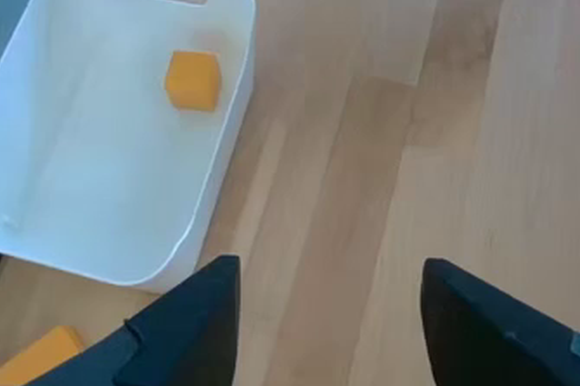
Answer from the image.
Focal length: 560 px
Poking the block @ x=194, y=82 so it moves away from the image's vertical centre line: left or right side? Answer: right
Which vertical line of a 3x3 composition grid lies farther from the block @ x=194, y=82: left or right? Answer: right
